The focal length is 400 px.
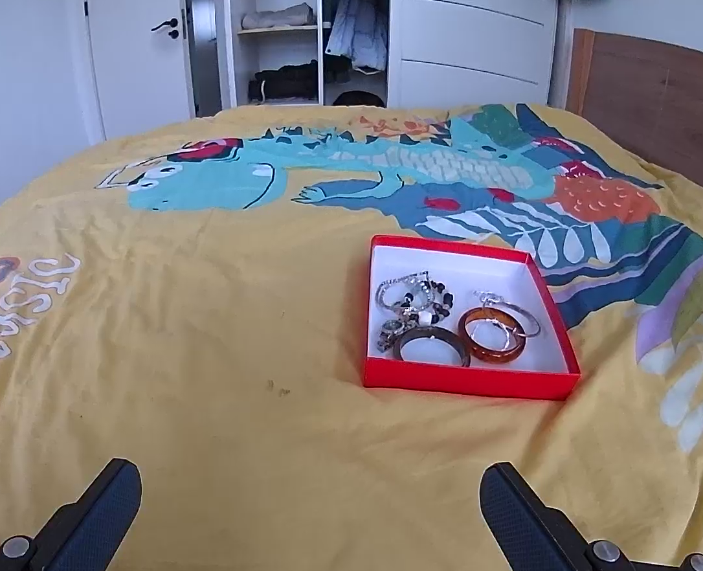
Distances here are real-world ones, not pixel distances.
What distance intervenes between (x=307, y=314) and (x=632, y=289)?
45.4 cm

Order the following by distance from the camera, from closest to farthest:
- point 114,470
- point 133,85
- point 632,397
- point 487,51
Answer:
point 114,470 < point 632,397 < point 487,51 < point 133,85

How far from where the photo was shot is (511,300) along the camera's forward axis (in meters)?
0.45

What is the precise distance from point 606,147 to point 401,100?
95.3 cm

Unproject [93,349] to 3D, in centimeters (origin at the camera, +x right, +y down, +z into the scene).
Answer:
(-27.1, 6.0, 35.4)

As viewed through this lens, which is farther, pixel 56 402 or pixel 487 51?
pixel 487 51

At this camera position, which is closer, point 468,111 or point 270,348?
point 270,348

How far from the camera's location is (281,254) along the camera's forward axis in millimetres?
508

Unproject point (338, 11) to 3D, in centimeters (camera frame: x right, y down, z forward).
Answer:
(-1.8, -119.4, 143.0)

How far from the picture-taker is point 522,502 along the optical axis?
77mm

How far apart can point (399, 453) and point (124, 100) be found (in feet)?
7.95

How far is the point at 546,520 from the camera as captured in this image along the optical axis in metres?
0.07

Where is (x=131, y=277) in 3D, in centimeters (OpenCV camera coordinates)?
(-28.6, -1.9, 46.9)

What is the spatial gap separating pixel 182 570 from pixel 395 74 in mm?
1732

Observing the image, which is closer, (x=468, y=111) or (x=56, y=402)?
(x=56, y=402)

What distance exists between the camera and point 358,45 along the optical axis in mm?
1471

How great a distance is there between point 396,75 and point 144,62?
1320 mm

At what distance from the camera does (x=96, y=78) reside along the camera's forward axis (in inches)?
72.95

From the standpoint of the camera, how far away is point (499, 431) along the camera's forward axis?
0.981ft

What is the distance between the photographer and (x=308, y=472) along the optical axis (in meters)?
0.26

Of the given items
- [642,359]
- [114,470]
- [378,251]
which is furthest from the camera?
[378,251]

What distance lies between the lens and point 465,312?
0.42m

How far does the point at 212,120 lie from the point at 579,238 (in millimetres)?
1125
